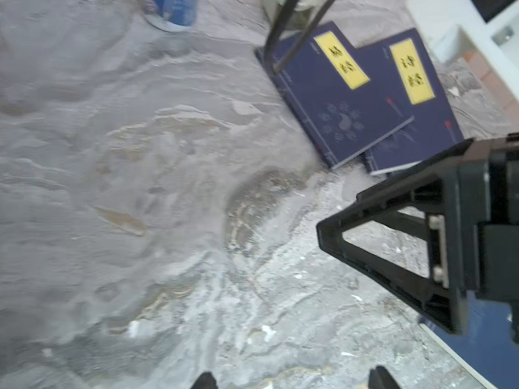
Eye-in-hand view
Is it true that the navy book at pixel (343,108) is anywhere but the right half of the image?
no
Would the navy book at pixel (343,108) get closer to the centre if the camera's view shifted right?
yes
